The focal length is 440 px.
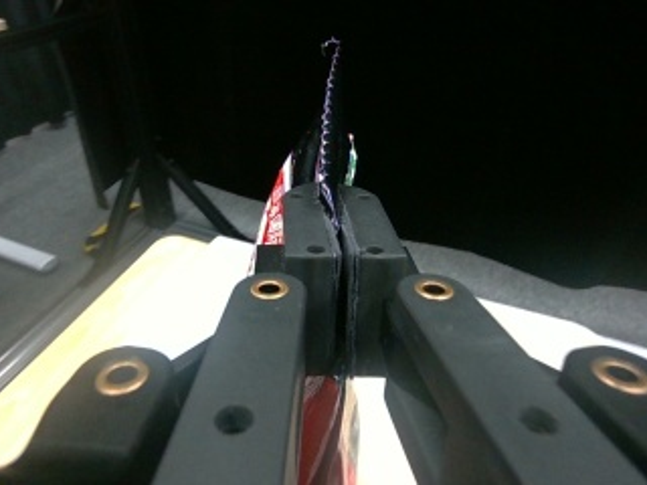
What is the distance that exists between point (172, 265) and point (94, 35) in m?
1.042

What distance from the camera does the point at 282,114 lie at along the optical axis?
4.121 ft

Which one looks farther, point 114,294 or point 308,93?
point 308,93

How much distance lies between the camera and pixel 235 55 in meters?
1.184

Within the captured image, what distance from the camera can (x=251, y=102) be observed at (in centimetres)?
125.8

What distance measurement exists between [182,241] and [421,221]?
0.950 meters

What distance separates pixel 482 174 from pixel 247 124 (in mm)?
685

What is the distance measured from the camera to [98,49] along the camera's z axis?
4.043ft

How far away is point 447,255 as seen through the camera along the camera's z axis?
1.564 meters

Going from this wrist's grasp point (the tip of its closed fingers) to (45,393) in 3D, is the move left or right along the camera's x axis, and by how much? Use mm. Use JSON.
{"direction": "left", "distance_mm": 241}

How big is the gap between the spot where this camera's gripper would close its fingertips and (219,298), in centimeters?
36.7

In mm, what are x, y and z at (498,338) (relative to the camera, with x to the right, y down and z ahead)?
(26, 14, 66)

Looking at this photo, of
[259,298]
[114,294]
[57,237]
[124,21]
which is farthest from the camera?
[57,237]

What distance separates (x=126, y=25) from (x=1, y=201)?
1.045 meters

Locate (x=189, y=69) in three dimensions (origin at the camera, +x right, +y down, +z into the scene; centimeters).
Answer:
(-38.9, -50.0, 124.5)

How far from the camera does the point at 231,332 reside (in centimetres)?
6.5

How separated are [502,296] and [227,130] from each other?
3.295ft

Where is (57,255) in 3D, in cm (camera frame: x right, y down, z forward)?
(-91.9, 4.5, 146.2)

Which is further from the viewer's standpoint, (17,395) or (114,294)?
(114,294)

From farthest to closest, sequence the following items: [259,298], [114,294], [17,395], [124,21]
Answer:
[124,21] → [114,294] → [17,395] → [259,298]

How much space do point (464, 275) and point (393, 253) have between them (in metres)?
1.472

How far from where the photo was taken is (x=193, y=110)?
1.326 metres

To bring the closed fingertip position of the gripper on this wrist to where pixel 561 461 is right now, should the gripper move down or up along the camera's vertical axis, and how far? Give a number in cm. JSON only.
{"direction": "down", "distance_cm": 2.8}

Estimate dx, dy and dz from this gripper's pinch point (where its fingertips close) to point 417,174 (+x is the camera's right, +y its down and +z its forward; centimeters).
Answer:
(26.7, -18.8, 115.9)

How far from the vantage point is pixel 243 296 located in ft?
0.241

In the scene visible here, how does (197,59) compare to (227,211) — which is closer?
(197,59)

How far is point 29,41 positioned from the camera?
98.6cm
